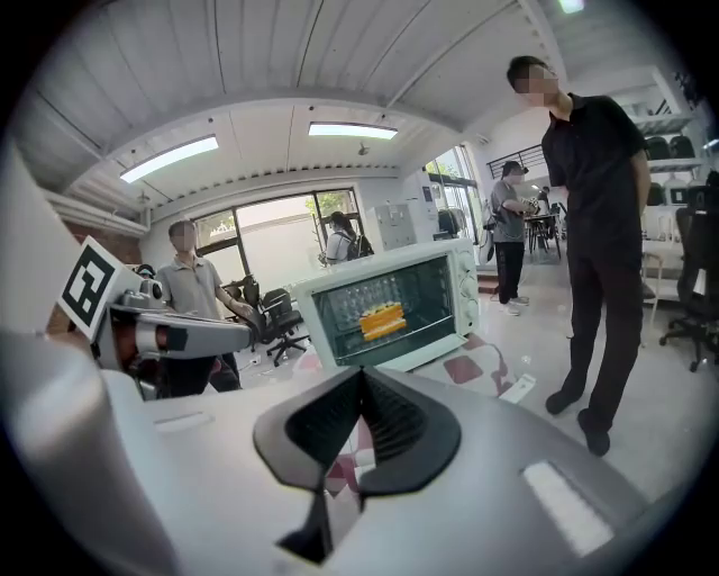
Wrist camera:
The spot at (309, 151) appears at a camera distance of 2.32 m.
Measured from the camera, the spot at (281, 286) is 3.09 m away.
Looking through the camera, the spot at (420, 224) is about 3.57 m away.
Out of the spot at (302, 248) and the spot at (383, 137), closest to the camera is the spot at (383, 137).
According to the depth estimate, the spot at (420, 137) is 2.47 m from the camera.
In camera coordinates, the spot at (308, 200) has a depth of 3.18 m.
